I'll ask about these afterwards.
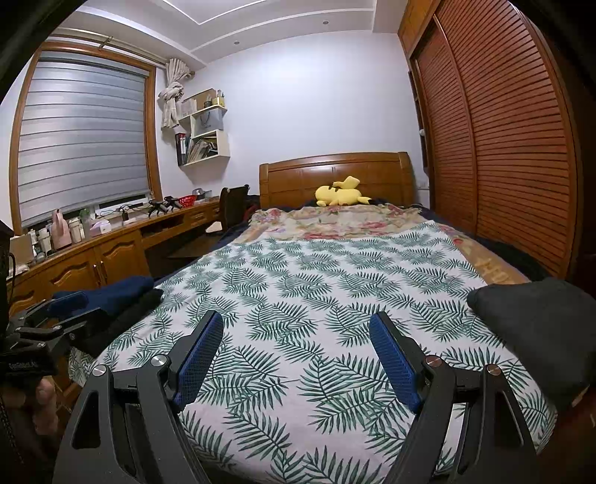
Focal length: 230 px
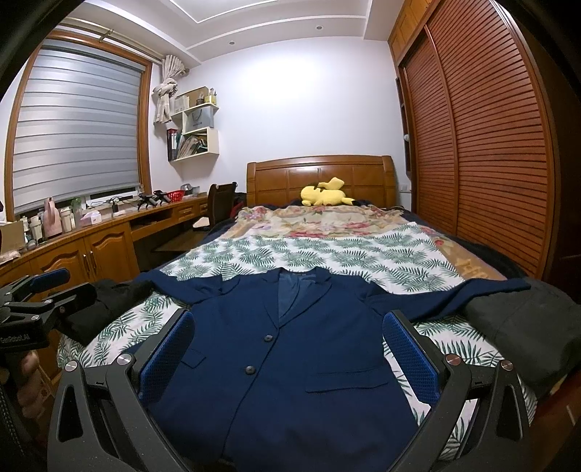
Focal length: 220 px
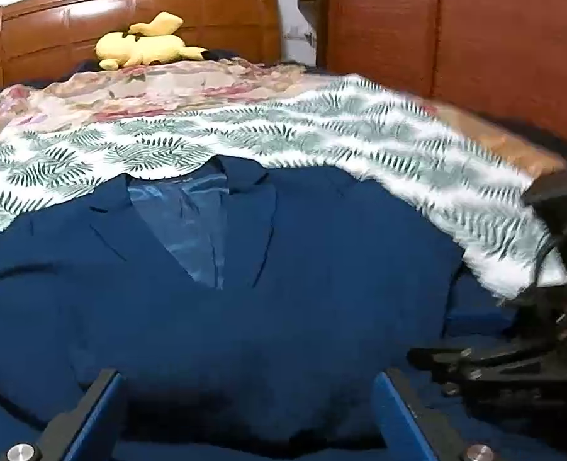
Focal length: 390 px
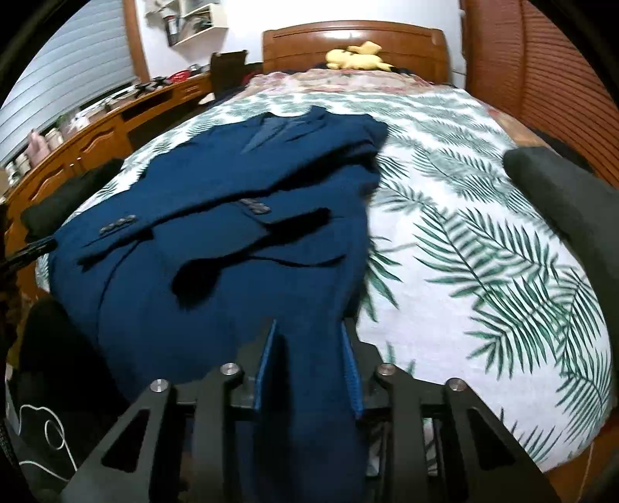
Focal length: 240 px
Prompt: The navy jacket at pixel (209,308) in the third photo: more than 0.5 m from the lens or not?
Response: No.

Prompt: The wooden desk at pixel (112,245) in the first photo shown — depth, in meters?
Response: Approx. 1.00 m.

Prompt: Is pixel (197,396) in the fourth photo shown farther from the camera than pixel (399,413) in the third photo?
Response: No.

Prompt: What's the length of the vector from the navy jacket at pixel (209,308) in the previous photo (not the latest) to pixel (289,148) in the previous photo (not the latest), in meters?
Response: Approx. 0.43 m.

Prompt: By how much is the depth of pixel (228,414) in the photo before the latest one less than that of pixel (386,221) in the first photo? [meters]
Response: 1.22 m.

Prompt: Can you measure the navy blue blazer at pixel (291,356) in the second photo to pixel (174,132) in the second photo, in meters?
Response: Approx. 2.41 m.

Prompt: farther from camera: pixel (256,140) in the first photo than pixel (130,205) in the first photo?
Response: Yes.

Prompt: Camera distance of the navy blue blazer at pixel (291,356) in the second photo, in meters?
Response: Approx. 0.38 m.

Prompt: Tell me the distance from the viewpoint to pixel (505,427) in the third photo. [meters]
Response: Approx. 0.18 m.

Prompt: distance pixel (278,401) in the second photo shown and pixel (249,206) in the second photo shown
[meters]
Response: Approx. 1.93 m.

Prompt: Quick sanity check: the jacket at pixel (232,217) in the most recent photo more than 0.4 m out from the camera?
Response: No.

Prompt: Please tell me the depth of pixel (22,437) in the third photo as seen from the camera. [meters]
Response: Approx. 0.16 m.

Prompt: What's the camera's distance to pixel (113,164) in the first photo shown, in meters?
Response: Approx. 1.30 m.

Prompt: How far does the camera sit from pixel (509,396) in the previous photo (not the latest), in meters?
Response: Approx. 0.18 m.

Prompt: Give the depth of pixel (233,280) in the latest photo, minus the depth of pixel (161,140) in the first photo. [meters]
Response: -1.61 m.

